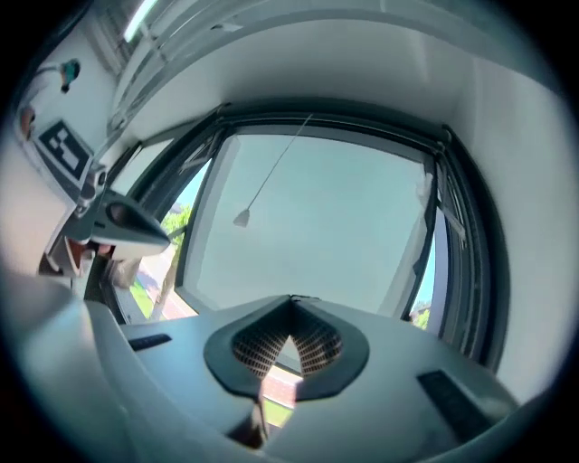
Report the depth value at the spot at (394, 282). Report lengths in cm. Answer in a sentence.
Looking through the camera, the spot at (394, 282) is about 31.5 centimeters away.
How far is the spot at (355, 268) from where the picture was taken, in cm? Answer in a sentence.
From the lens, the spot at (355, 268) is about 35.4 centimeters away.
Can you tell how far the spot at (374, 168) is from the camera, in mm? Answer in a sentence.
The camera sees the spot at (374, 168) at a depth of 375 millimeters.
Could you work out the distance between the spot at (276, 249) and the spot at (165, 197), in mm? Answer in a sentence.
Going straight from the spot at (276, 249) to the spot at (165, 197) covers 440 millimeters.
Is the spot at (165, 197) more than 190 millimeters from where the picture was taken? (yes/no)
Yes.
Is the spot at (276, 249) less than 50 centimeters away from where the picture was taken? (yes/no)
Yes.
